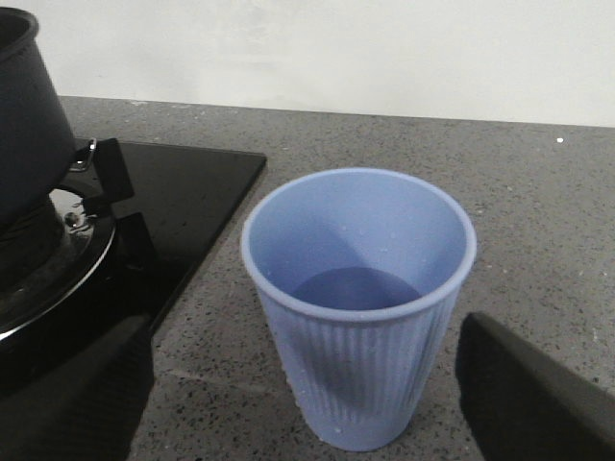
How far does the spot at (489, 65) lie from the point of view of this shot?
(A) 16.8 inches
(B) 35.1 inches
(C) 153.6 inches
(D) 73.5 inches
A
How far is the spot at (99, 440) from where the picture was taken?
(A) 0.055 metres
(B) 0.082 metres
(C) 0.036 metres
B
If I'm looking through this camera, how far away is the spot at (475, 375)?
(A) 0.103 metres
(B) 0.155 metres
A
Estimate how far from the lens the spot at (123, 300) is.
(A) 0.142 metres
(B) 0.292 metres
B
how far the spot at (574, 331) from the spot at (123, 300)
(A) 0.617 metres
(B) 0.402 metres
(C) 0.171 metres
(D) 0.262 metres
D
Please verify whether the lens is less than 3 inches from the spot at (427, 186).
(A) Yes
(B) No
B
